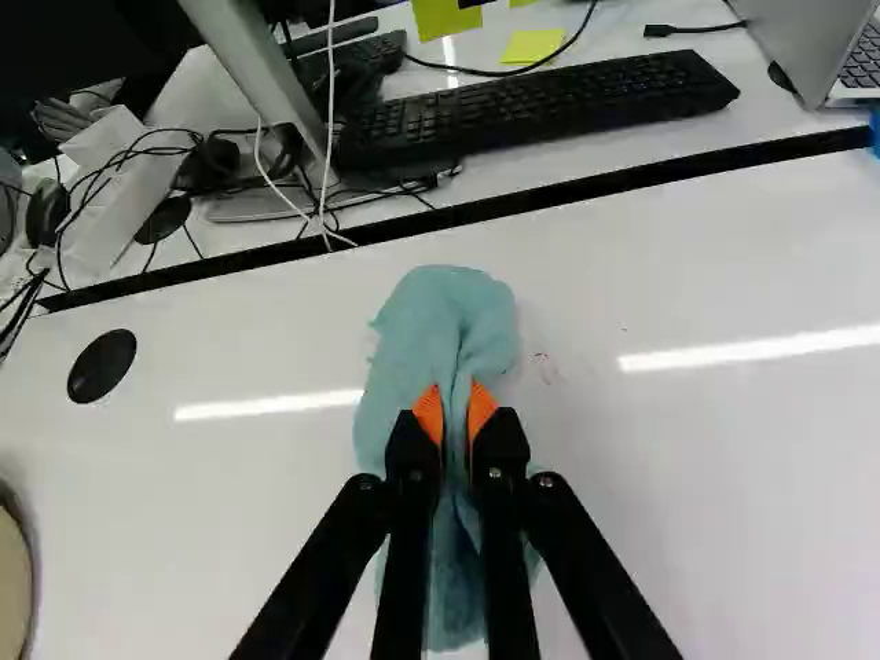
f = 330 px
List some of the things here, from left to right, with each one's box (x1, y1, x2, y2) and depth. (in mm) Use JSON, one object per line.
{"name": "black keyboard", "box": [296, 30, 406, 81], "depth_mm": 513}
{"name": "black keyboard", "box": [338, 50, 740, 170], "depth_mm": 377}
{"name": "yellow sticky note", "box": [500, 29, 564, 65], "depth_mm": 474}
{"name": "black cable", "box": [644, 21, 748, 38], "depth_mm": 431}

